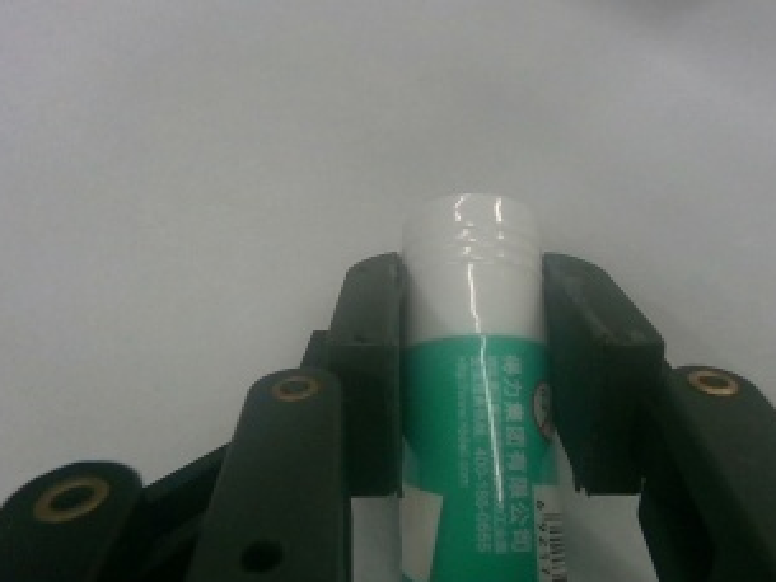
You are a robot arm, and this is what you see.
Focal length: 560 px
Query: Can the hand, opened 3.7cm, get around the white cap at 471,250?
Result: yes
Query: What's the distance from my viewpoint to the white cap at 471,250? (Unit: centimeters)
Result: About 9.5cm.
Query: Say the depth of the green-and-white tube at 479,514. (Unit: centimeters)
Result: Looks like 7.8cm.
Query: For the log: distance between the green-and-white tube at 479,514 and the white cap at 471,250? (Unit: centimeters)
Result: roughly 4.3cm
